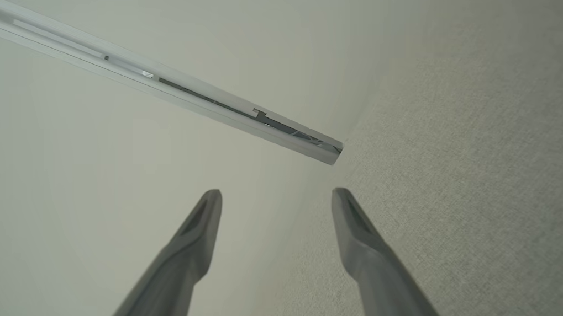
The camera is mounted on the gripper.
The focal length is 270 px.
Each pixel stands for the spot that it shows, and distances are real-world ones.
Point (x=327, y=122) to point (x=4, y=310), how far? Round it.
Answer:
approx. 120 cm
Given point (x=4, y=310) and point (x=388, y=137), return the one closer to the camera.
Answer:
point (x=388, y=137)
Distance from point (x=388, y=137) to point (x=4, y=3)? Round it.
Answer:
approx. 80 cm
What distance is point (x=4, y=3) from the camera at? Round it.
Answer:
approx. 55 cm
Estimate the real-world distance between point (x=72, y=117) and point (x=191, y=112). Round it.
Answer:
approx. 29 cm
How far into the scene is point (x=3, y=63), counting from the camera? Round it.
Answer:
approx. 60 cm
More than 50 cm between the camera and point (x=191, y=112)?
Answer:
yes
